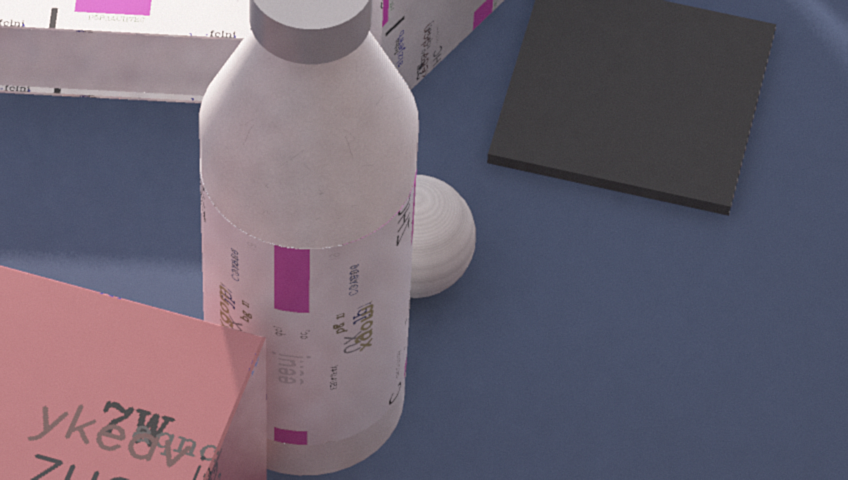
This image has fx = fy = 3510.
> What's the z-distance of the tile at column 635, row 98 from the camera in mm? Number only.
1045
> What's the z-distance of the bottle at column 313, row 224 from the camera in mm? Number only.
876
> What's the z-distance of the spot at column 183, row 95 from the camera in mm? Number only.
1045
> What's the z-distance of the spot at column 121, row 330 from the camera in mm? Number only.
900
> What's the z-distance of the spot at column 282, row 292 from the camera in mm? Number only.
899
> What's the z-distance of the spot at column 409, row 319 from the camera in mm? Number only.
999
